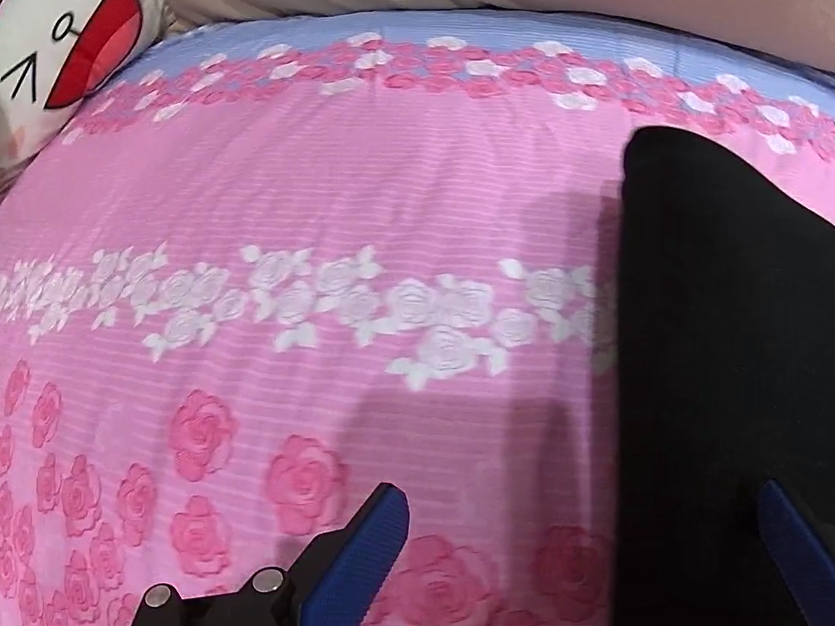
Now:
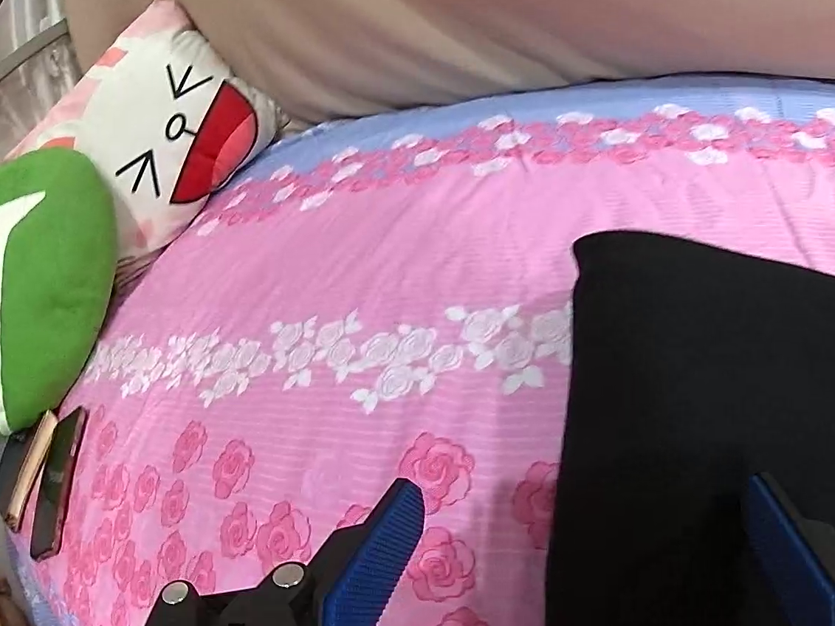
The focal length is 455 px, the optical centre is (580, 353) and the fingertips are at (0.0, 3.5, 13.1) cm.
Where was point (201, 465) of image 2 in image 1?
[23, 409]
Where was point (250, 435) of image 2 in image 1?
[62, 380]
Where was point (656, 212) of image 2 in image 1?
[492, 155]
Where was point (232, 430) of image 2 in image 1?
[49, 372]
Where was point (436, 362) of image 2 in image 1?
[221, 308]
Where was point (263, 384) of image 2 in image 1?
[78, 321]
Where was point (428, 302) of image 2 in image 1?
[228, 238]
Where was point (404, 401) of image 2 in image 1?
[187, 351]
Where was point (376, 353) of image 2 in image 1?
[172, 293]
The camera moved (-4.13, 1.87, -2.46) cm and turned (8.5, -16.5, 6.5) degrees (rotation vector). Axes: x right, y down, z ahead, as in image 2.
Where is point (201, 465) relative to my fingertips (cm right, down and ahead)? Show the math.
Same point in image 1: (23, 409)
Lens distortion: too large to triangulate
Depth by eye ~ 20.0 cm
Right of the camera ~ -23.3 cm
Down from the camera ~ 6.9 cm
Offset = (right, down, depth) - fingertips = (-23.3, 6.9, 20.0) - (0.0, 3.5, 13.1) = (-23.3, 3.4, 6.9) cm
Between the fingers? no
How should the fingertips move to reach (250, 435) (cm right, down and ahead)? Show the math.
Same point in image 1: (62, 380)
Lens distortion: too large to triangulate
Depth by eye ~ 21.3 cm
Right of the camera ~ -19.4 cm
Down from the camera ~ 4.9 cm
Offset = (right, down, depth) - fingertips = (-19.4, 4.9, 21.3) - (0.0, 3.5, 13.1) = (-19.4, 1.4, 8.2) cm
Between the fingers? no
